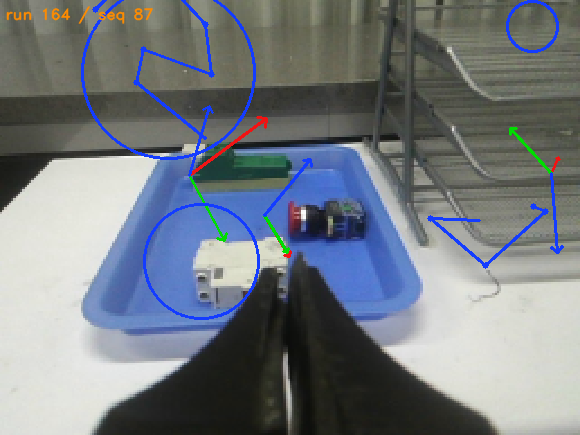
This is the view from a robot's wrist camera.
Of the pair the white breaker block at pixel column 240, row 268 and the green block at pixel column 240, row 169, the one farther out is the green block.
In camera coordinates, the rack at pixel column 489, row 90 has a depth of 14.4 in.
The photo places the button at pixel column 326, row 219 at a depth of 17.3 in.
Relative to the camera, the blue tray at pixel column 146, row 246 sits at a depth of 17.3 in.
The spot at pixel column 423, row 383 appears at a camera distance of 2.7 in.
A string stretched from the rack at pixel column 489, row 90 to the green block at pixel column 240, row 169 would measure 11.4 in.
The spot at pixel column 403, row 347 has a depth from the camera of 12.9 in.
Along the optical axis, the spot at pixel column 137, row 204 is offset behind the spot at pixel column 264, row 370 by 15.7 in.
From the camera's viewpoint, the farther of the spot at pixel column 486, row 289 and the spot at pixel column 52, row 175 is the spot at pixel column 52, row 175.
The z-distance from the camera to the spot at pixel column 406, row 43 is 17.4 in.
